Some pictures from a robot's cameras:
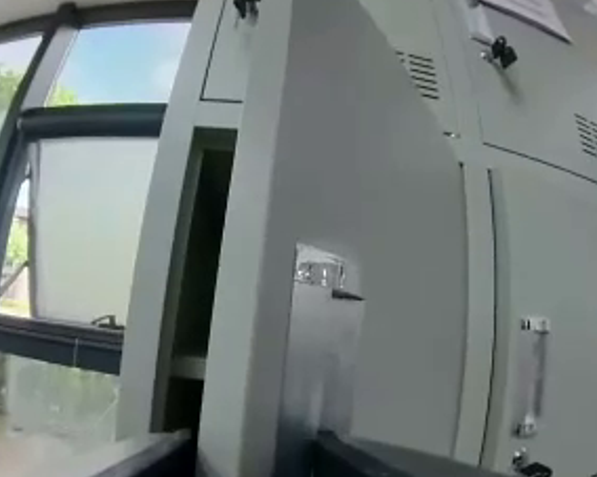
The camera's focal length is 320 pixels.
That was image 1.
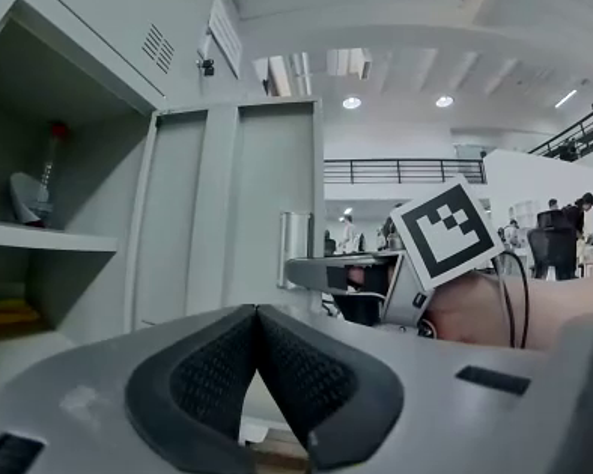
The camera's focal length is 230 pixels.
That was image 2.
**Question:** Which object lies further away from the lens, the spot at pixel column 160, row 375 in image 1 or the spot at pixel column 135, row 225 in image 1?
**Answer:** spot at pixel column 135, row 225 in image 1

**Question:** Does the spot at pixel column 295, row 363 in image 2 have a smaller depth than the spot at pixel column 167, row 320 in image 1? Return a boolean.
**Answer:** true

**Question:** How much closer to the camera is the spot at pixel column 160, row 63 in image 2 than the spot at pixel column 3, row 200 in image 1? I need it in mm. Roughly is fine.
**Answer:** 639

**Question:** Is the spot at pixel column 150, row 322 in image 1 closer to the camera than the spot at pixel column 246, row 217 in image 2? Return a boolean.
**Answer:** true

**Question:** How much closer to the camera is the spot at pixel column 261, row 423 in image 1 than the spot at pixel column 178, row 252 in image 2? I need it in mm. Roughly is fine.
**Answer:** 199

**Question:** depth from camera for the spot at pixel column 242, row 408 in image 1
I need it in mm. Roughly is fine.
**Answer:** 74

